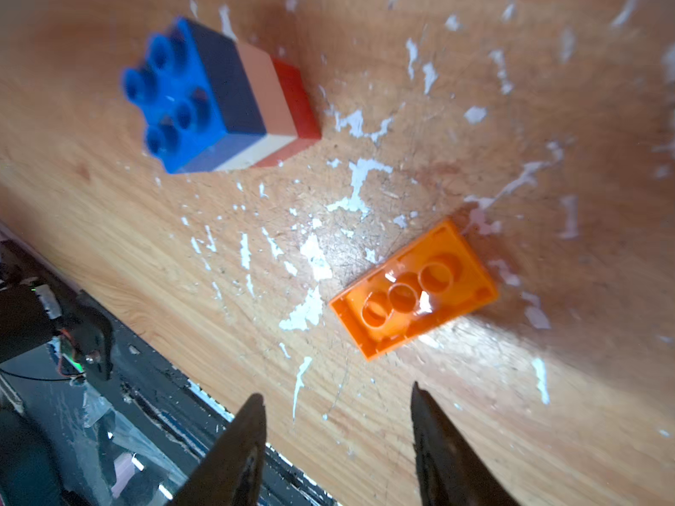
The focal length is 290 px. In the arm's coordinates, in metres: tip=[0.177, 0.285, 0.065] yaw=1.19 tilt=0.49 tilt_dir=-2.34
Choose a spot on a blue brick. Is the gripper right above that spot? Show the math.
Blue brick: pixel (187, 85)
Going straight down, the gripper lands at: (379, 341)
Error right in the image ≈ -0.045 m
Error up in the image ≈ 0.093 m
Image right, in the arm's axes = (cos(yaw), sin(yaw)) = (cos(1.19), sin(1.19)) = (0.372, 0.928)
Image up, in the arm's axes = (-sin(yaw), cos(yaw)) = (-0.928, 0.372)
Move = error right × image right + error up × image up = -0.045 × (0.372, 0.928) + 0.093 × (-0.928, 0.372) = (-0.103, -0.007) m
New position = tip + move = (0.177, 0.285) + (-0.103, -0.007) = (0.074, 0.278) m
Distance to move = √((-0.103)² + (-0.007)²) = 0.103 m
Lined up (within 0.02 m)? 0.103 ≥ 0.02, so no
